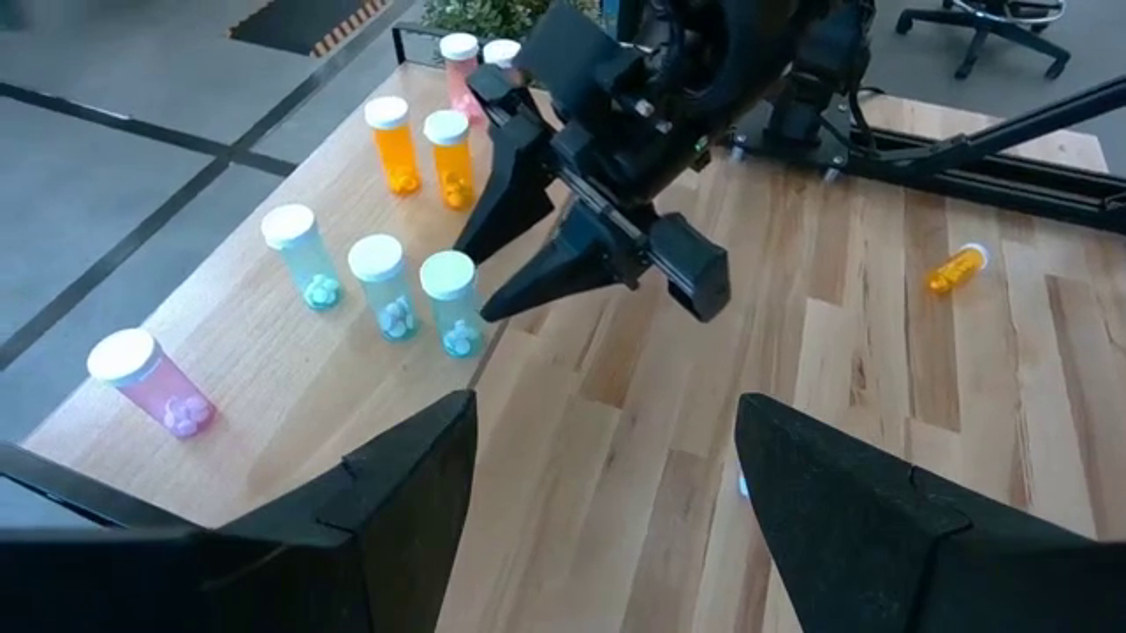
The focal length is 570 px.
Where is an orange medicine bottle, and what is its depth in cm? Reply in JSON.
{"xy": [384, 111], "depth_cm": 35.4}
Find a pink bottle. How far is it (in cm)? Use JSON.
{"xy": [131, 366], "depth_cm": 24.2}
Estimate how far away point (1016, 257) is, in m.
0.572
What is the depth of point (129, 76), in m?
2.214
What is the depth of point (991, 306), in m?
0.533
